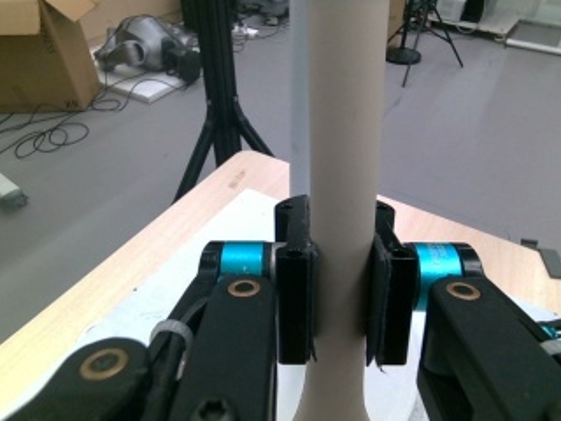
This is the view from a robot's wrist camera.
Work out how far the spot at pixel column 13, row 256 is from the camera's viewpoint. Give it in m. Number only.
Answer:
1.25
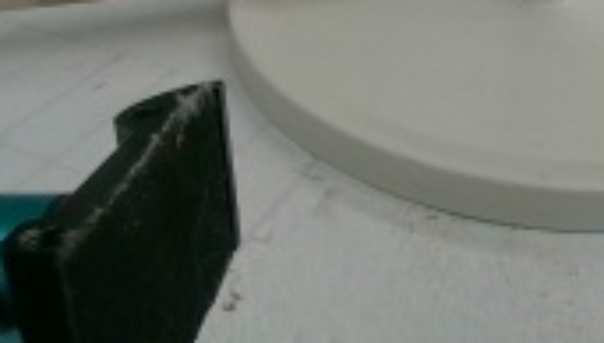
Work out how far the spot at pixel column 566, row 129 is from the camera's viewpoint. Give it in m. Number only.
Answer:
0.19
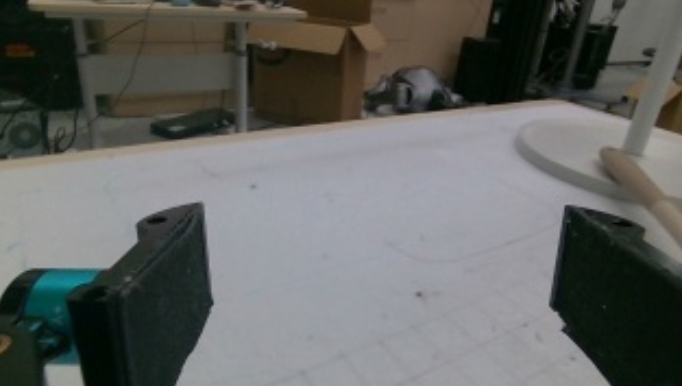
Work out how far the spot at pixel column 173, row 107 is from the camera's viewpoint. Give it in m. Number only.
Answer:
2.27
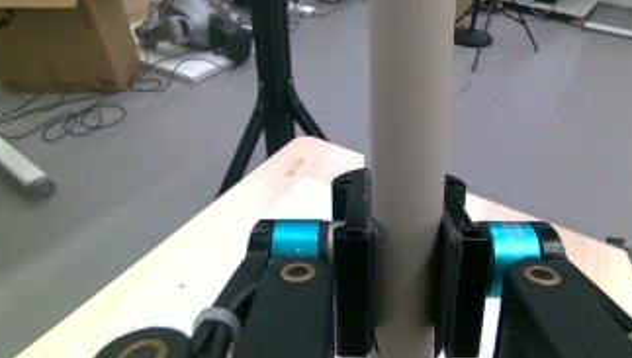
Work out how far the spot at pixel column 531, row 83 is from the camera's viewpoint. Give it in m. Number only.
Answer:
2.21
